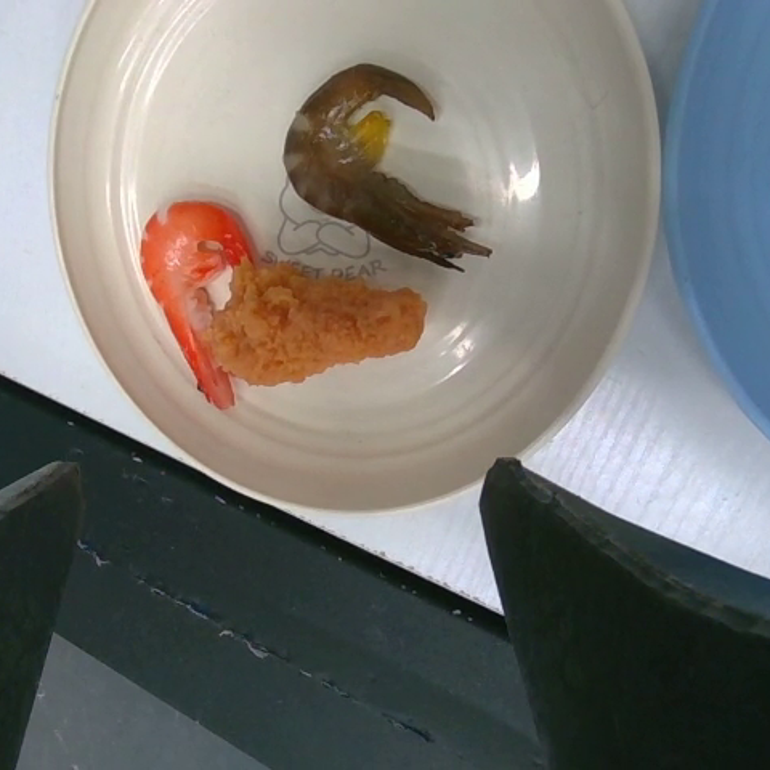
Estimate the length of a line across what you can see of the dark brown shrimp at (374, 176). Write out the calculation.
Actual span ≈ 5.8 cm
Edges: (335, 76), (404, 252)
Apparent span = sqrt((404 - 335)^2 + (252 - 76)^2) = 189 px
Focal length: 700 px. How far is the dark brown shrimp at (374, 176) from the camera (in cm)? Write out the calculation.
Depth = focal length * actual span / apparent span = 700 * 5.8 / 189 = 21.5 cm
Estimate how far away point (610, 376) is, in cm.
21.1
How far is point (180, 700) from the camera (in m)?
0.350
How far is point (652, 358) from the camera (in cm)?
20.5
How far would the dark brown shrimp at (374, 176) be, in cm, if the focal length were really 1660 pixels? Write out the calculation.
Depth = focal length * actual span / apparent span = 1660 * 5.8 / 189 = 50.9 cm
